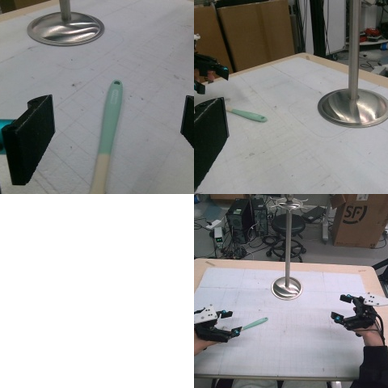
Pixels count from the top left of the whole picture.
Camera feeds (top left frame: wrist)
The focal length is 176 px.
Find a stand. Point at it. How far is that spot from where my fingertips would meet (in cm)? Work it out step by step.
Where the fingertips would meet: at (116, 108), depth ≈ 11.4 cm
Stand: at (65, 27), depth ≈ 33.3 cm
Ahead = object depth - fingertip depth = 33.3 - 11.4 = 21.9 cm
Right of the fingertips ≈ -7.7 cm
Down from the fingertips ≈ -14.1 cm
Distance = √(ahead² + right² + down²) = √(21.9² + (-7.7)² + (-14.1)²) = 27.2 cm
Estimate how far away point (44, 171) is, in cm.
15.0
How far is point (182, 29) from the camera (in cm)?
37.2
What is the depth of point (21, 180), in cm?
6.7
